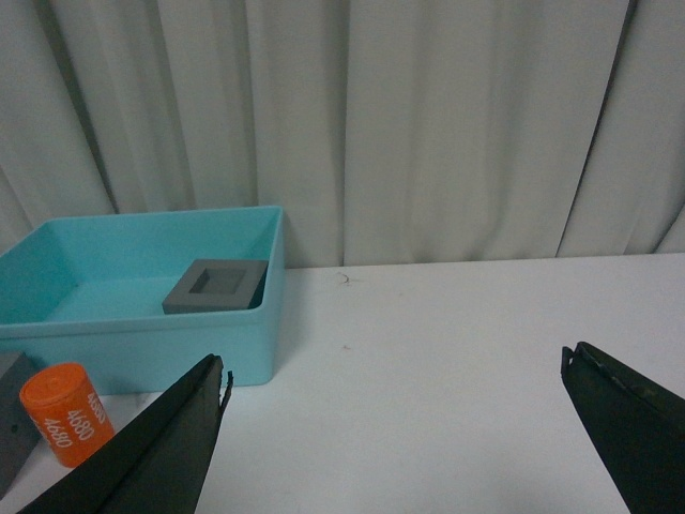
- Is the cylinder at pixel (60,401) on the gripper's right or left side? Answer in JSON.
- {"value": "left"}
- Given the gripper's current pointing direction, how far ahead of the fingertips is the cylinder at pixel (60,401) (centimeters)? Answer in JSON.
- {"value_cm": 15.1}
